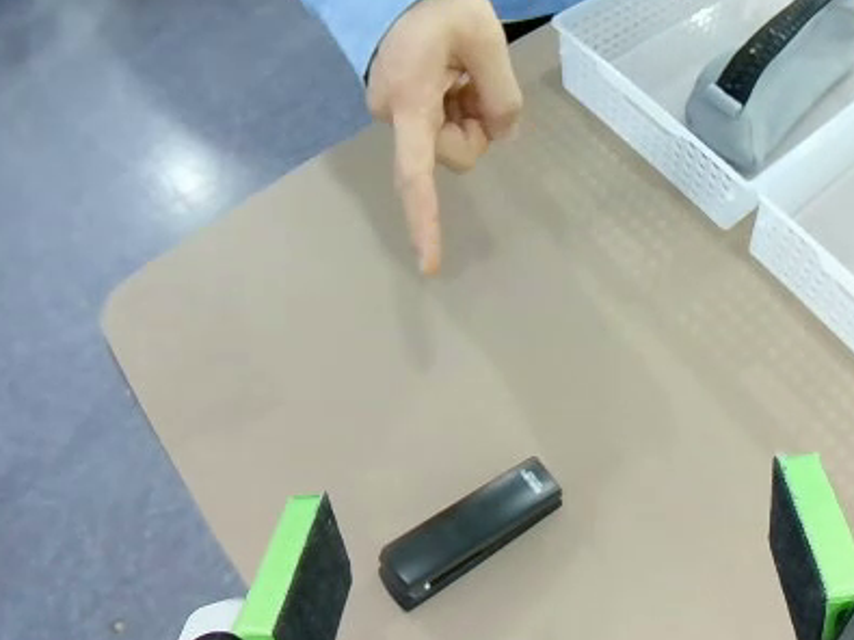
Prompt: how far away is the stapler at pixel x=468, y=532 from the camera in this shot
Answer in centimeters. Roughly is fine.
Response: 43 centimeters

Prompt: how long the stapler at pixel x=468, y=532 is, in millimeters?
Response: 117 millimeters

